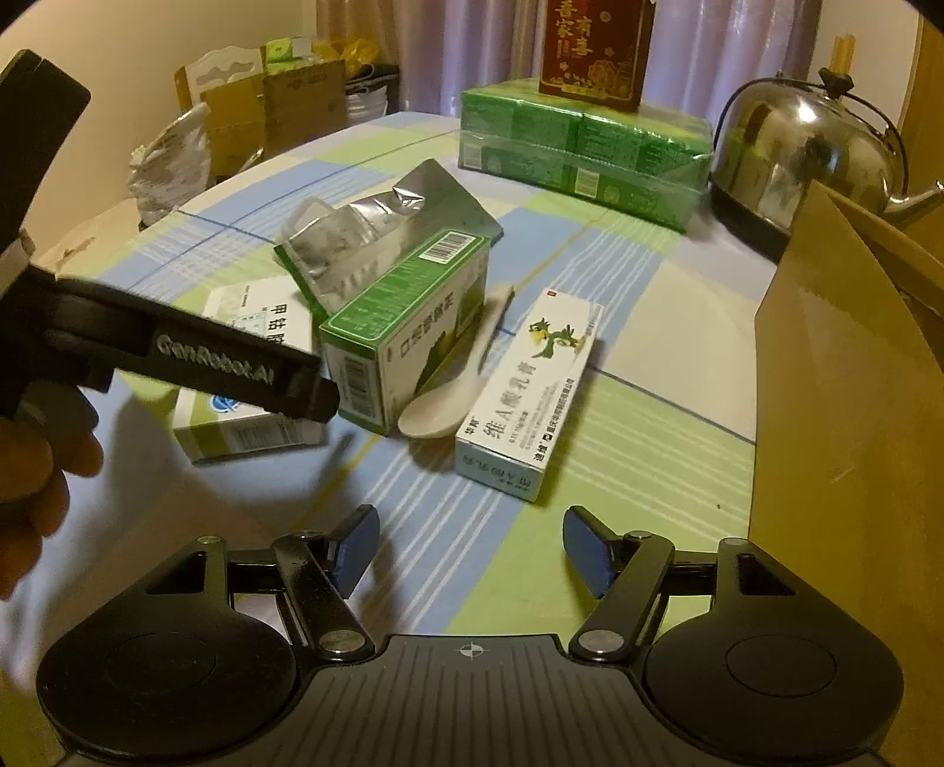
Consider the steel kettle. Is the cardboard box located at (506, 441) to its right or its left in the image?
Answer:
left
Relative to the photo, should the cardboard box located at (506, 441) be pushed down or up so it arrives at the steel kettle?
Answer:
up
Horizontal direction for moving the steel kettle to the green box located at (391, 337)? (left/right)
Answer:
left
which way does the steel kettle move in the image to get to the green box located at (391, 337), up or down?
Answer:
down
Is the 2.8 inches finger gap too small to fit the cardboard box located at (506, 441)? Yes or no?
Answer:
no
Look at the cardboard box located at (506, 441). Is the steel kettle closer to the camera than that, or farther?
Answer:
farther
What depth direction, closer to the camera or farther from it, takes the steel kettle to the green box located at (391, 337)?
Answer:
closer
